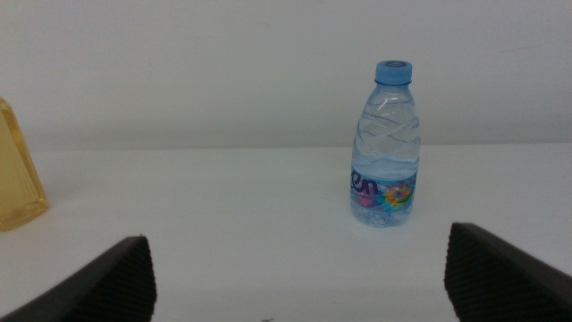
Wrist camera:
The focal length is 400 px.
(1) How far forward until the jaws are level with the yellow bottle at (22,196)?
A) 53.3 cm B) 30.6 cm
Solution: B
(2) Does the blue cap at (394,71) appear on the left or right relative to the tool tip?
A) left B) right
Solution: B
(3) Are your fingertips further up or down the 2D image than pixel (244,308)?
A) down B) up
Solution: B
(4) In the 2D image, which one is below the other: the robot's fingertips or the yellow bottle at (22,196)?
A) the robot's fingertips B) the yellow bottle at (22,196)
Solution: A
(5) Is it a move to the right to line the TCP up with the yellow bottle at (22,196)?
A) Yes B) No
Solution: B
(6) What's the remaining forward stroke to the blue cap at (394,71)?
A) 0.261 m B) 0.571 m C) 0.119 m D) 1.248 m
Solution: A
